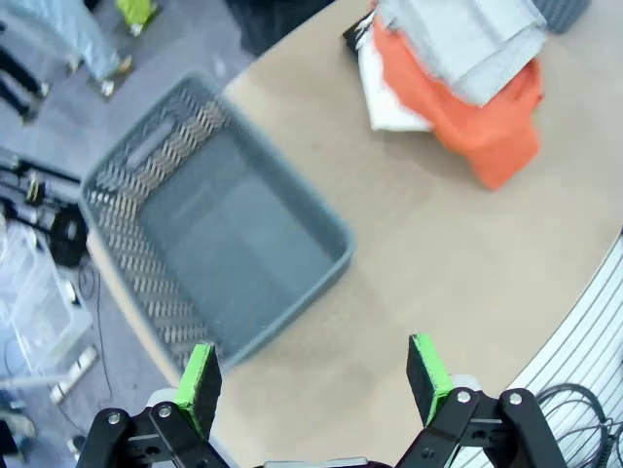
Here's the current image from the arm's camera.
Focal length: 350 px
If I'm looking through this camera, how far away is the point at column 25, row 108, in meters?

1.868 meters, roughly.

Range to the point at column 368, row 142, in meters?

Looks like 0.463 meters.

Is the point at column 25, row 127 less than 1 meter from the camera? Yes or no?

No.

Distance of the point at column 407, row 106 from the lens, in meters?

Its depth is about 0.384 meters.

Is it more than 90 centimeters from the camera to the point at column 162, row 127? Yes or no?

No.

